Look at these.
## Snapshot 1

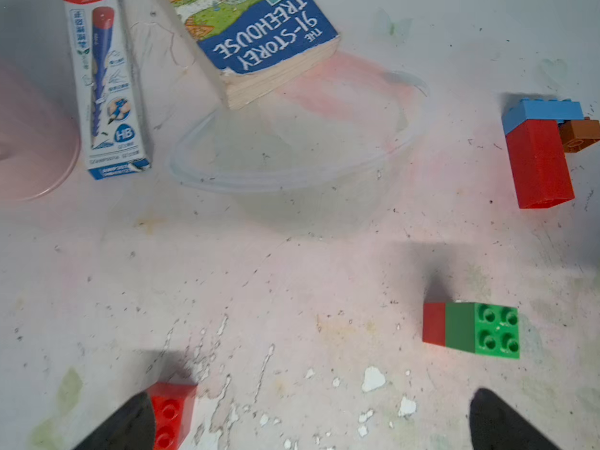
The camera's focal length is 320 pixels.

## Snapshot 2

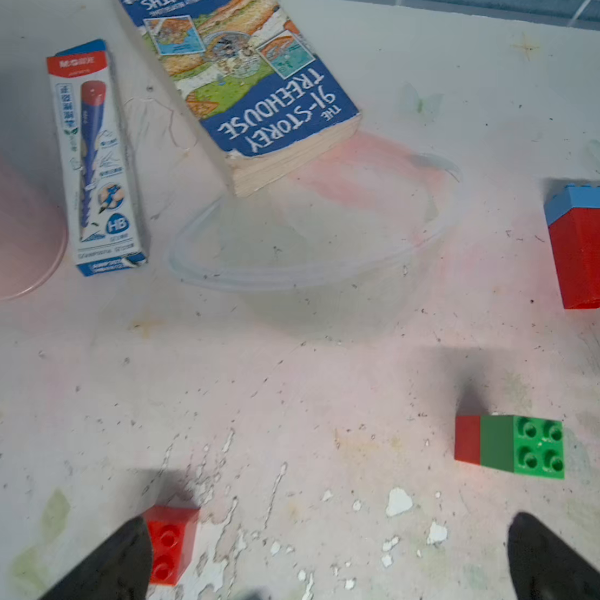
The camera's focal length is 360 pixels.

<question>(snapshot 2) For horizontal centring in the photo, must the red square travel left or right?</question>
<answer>right</answer>
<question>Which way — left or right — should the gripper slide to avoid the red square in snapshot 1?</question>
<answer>right</answer>
